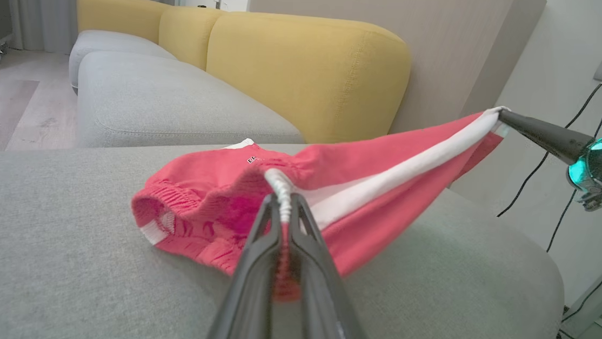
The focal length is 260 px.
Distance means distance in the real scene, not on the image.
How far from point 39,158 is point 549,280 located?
2.189 feet

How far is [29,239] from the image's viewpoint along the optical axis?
17.2 cm

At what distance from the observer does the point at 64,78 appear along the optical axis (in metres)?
1.795

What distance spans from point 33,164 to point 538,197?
4.097 ft

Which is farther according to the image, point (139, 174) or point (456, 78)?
point (456, 78)

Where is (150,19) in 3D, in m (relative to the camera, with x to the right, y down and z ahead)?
(-1.309, -1.309, 2.236)

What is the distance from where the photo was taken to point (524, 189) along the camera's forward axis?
0.917 m

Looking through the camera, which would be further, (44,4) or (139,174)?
(44,4)

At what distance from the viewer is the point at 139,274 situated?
0.176 metres

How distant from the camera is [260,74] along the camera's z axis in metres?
1.089

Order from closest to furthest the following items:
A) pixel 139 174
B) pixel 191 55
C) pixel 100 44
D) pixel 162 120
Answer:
pixel 139 174 < pixel 162 120 < pixel 100 44 < pixel 191 55

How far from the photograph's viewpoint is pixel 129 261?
182 mm

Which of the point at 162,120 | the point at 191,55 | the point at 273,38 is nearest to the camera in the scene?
the point at 162,120

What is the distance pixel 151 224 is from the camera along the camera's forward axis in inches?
7.80

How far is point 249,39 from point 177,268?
1.163m

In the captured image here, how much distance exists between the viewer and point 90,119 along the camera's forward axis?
544mm

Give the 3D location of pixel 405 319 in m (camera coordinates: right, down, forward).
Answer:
(0.088, 0.126, 0.219)

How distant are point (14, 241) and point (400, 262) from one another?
336mm

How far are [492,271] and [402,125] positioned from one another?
71.9 cm

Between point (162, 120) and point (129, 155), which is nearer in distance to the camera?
point (129, 155)

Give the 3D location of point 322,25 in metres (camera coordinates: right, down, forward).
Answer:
(0.070, -0.463, 0.869)

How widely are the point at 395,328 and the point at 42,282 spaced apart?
255 millimetres

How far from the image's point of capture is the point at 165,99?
655 mm
